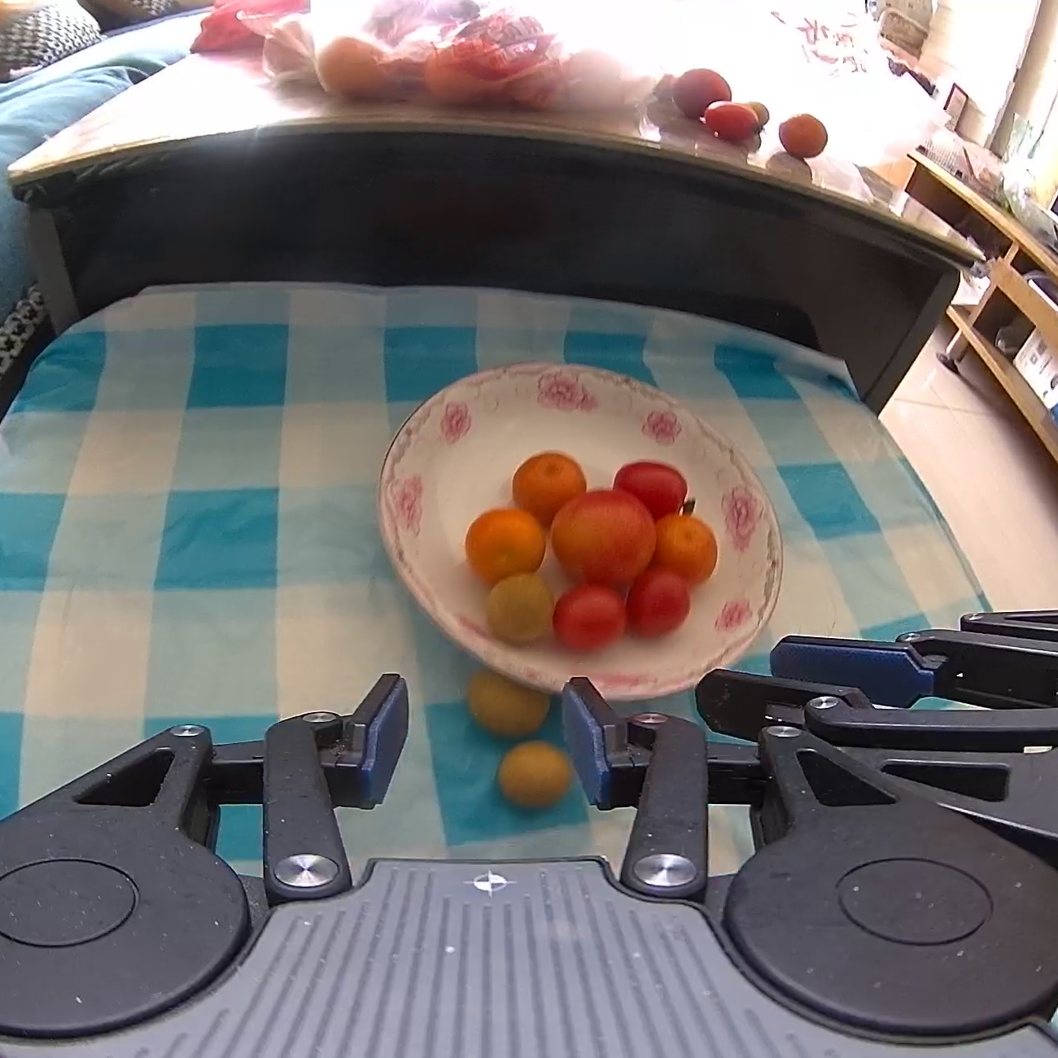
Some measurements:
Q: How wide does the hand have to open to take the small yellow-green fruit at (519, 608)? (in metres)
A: Around 0.026 metres.
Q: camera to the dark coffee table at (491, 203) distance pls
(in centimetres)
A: Around 29.1 centimetres.
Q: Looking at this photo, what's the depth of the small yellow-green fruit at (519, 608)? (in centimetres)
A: Around 22.9 centimetres.
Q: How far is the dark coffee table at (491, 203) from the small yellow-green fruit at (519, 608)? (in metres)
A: Around 0.219 metres.
